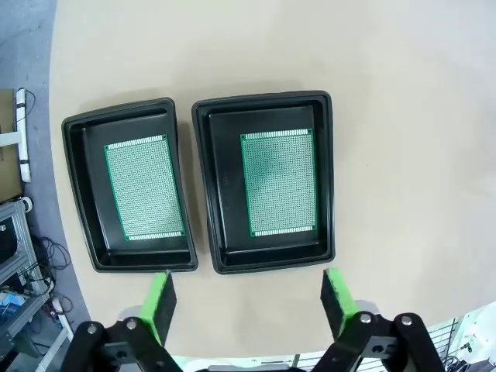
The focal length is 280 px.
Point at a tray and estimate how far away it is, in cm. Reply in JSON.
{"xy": [228, 123], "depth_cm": 29.4}
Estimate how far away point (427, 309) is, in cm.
37.7
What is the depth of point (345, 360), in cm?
7.7
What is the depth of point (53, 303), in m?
1.378
